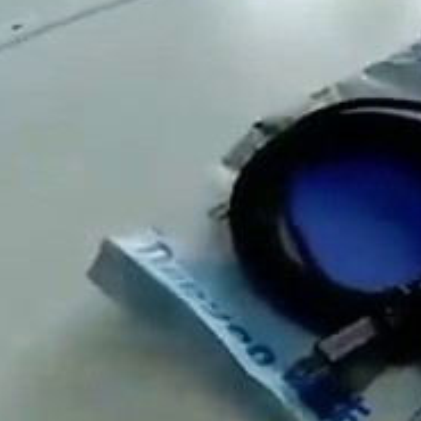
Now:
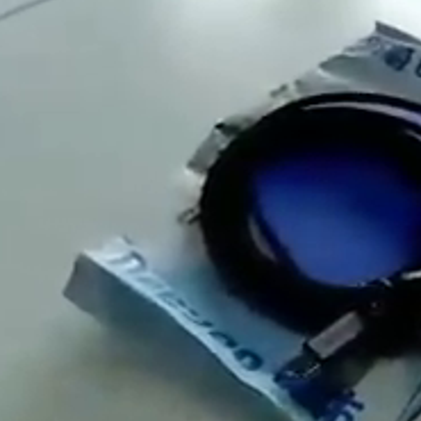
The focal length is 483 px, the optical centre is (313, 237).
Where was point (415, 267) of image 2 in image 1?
moved
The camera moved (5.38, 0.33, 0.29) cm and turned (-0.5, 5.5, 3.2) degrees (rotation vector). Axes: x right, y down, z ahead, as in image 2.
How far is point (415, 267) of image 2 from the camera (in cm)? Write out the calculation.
Same point in image 1: it moved, so can't triangulate
Depth by eye ≈ 15.5 cm
